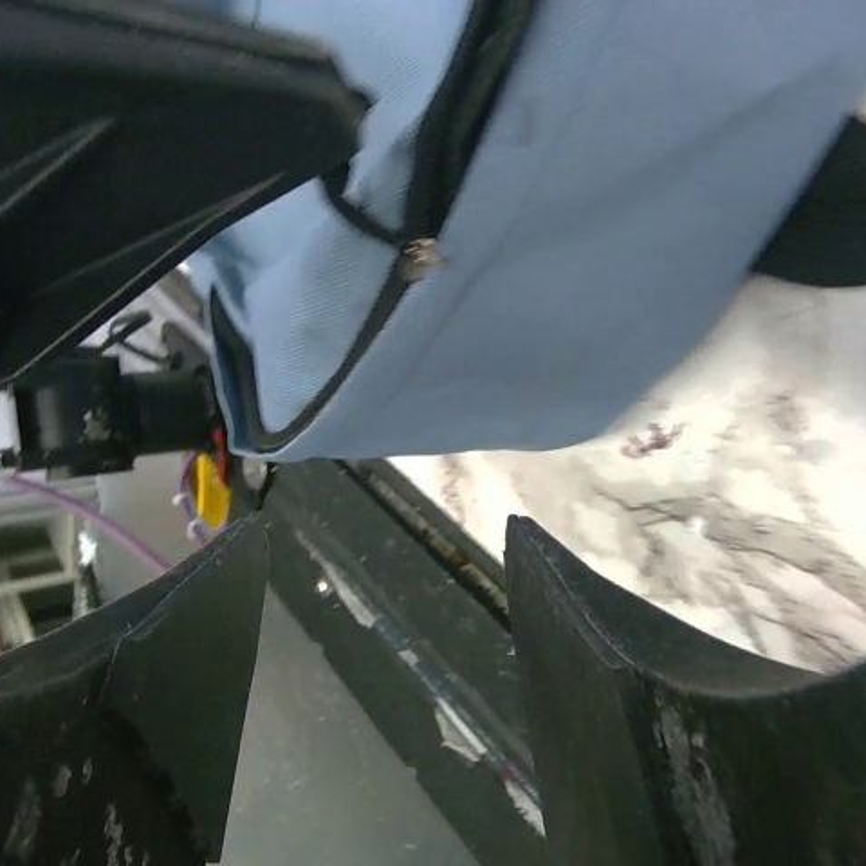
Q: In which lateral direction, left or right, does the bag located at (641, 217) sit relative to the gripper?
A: Right.
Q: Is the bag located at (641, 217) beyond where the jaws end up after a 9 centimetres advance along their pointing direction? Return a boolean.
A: False
